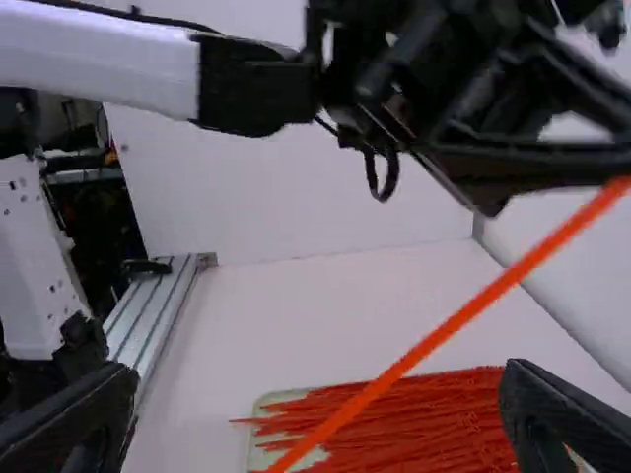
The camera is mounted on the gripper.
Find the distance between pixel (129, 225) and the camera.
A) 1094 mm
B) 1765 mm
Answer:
B
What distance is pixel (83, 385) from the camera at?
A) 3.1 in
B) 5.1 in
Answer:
A
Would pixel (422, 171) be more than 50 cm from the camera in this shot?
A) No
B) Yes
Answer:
B
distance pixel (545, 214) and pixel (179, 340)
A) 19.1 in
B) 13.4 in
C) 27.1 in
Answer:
C
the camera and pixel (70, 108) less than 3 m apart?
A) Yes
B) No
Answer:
A
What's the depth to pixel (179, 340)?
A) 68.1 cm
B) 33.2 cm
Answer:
A
